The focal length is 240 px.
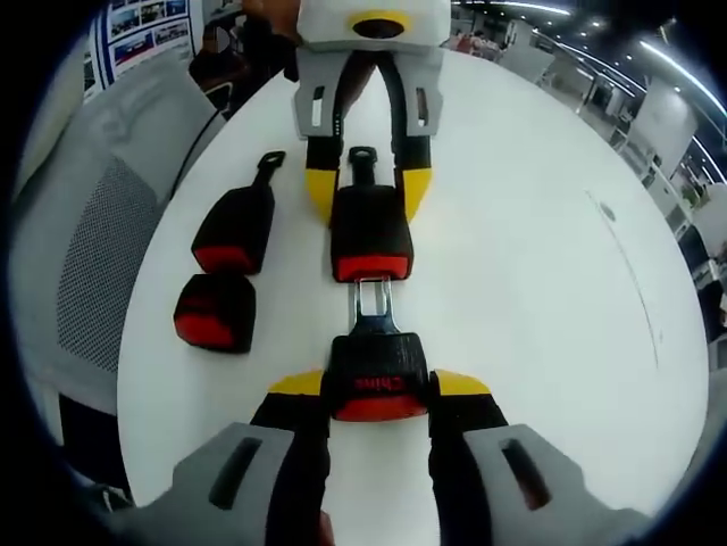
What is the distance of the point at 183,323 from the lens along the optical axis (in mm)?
109

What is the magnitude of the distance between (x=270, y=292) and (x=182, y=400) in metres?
0.107

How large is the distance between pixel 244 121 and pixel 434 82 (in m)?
0.332

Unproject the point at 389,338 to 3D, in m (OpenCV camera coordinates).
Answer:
(0.010, 0.037, 0.129)

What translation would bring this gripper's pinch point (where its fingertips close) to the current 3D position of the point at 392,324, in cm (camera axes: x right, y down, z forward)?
(0.9, -3.0, 1.7)

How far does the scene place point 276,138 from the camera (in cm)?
26.4

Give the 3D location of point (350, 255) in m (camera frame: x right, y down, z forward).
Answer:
(-0.012, -0.010, 0.142)

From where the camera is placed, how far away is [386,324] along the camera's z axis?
5.57 inches

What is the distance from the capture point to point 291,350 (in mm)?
138

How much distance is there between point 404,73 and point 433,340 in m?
0.172

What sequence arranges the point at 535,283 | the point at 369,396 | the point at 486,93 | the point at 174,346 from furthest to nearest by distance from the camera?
the point at 486,93, the point at 535,283, the point at 174,346, the point at 369,396

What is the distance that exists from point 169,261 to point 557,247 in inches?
15.10

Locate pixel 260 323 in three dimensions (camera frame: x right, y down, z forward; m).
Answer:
(-0.072, 0.034, 0.145)

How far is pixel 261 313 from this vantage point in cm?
14.9

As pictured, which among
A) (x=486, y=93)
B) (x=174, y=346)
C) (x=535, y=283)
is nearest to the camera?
(x=174, y=346)

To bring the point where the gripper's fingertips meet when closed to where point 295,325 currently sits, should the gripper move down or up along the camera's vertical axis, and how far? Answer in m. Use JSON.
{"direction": "up", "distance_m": 0.027}

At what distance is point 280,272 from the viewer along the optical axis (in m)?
0.166

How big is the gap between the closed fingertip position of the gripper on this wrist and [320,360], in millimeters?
37

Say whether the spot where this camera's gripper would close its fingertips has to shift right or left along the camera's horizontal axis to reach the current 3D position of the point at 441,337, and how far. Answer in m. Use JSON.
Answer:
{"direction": "right", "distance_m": 0.043}

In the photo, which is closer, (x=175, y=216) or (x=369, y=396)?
(x=369, y=396)

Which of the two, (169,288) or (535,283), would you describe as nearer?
(169,288)

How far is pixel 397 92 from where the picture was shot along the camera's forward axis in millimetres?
123

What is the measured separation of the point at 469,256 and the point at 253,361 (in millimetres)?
178

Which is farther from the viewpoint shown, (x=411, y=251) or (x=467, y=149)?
(x=467, y=149)

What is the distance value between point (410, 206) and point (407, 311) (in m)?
0.074

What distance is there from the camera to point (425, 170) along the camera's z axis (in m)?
0.153

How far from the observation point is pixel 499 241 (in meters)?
0.196
